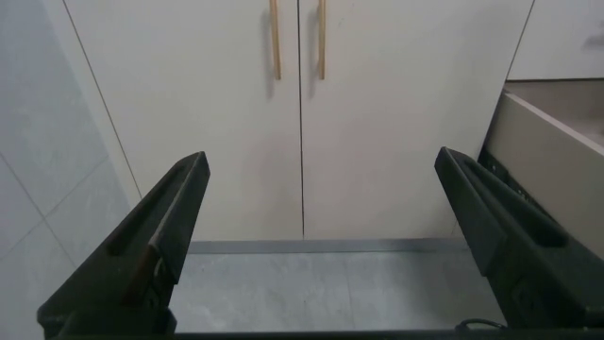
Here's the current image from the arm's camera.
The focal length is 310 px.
How big is the depth gap between pixel <279, 178> and pixel <24, 28> in mm? No need to be exact.
about 248 mm
How big is the depth gap between the cabinet doors at <306, 94> and pixel <593, 167> in mm? No need to be exact.
about 171 mm
How big is the depth gap between pixel <112, 168> and pixel <437, 36> in mm? No need to be exact.
about 159 mm
What is the distance between pixel <162, 53> and the cabinet doors at <306, 94>, measured point to point in mm? No need to be exact.
about 274 mm
Range to pixel <289, 104> in mm? No need to be exact.
about 621 mm
So how far away from us is pixel <162, 53> in this picture in mm? No need to be exact.
about 561 mm
distance pixel <24, 28> and pixel <289, 104>
(in mm) No need to be exact.
about 443 mm
need distance pixel <593, 167> to pixel <112, 168>
(in mm) No need to be exact.
about 889 mm
